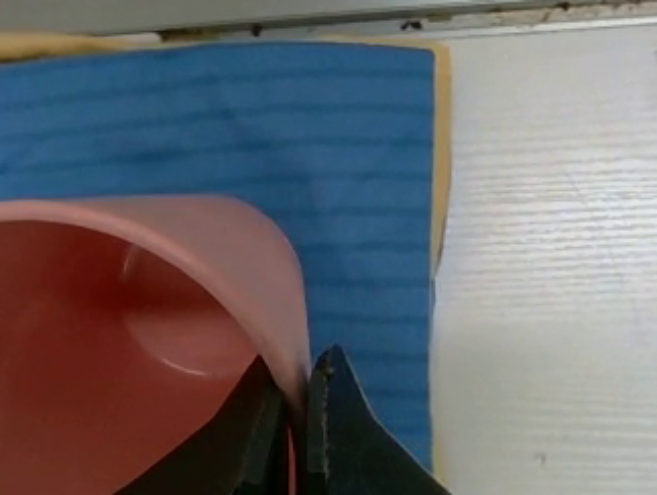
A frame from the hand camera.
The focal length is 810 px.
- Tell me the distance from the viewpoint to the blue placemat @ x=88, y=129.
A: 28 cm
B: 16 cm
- A
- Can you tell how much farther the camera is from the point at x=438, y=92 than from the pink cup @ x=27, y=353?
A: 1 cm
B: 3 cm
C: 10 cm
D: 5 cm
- C
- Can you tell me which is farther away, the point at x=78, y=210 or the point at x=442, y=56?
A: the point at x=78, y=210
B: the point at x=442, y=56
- B
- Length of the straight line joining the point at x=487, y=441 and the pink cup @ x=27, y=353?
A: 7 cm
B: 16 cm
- B
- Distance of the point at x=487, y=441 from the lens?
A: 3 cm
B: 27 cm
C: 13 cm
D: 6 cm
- B
